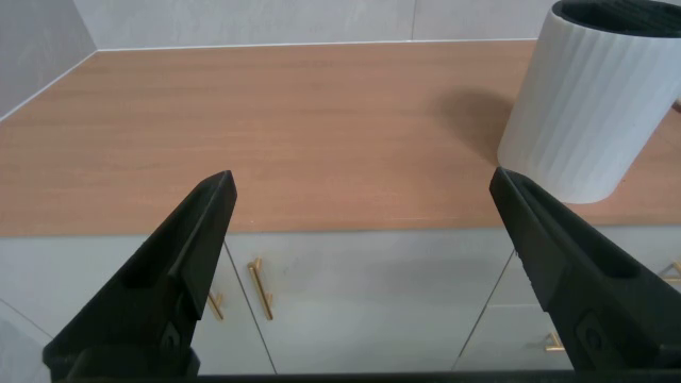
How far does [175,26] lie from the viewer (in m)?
0.852

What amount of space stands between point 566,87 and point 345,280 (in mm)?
390

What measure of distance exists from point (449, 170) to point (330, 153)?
0.588 ft

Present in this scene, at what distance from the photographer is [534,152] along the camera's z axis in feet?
1.427

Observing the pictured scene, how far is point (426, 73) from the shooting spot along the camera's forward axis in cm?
75.6

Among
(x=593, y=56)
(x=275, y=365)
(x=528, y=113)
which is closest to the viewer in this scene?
(x=593, y=56)

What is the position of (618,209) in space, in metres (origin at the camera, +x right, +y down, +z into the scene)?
(0.367, 0.018, 0.451)

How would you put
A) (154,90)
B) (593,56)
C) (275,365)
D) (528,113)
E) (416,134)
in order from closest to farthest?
(593,56), (528,113), (416,134), (154,90), (275,365)

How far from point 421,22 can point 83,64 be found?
0.824 metres

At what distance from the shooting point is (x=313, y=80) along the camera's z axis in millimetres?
726

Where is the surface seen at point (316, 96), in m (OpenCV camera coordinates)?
(-0.048, -0.194, 0.673)

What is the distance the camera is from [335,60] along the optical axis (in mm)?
810

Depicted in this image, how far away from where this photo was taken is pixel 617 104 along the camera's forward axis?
1.166ft

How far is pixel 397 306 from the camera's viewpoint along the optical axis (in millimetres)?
627

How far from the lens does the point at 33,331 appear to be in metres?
0.673

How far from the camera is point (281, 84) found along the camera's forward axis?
0.713 metres

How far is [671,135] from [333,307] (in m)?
0.656

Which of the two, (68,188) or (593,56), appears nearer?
(593,56)

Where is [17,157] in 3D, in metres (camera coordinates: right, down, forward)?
(-0.511, -0.060, 0.536)

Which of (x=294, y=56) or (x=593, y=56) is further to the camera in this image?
(x=294, y=56)

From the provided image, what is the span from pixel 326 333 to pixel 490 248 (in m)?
0.387

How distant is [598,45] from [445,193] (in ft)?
0.742
